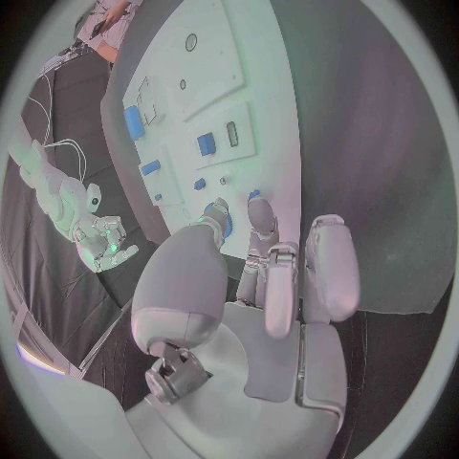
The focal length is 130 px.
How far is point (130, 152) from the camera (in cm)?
32.2
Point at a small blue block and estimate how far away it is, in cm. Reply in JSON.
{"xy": [206, 142], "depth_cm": 14.8}
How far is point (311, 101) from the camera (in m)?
0.093
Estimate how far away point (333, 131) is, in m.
0.095
